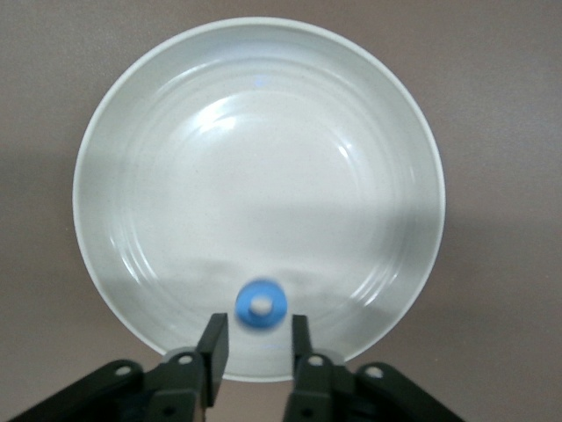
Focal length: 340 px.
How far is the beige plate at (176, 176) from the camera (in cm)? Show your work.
Actual span ≈ 19.6 cm
Edge pixels: (86, 131), (433, 265)
Span in the image = √((433 − 86)² + (265 − 131)²) = 372 px
Depth = focal length × actual span / span in the image = 340 × 19.6 / 372 = 17.9 cm
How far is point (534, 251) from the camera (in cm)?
21.5
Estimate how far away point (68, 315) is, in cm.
21.5
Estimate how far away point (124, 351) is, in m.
0.221
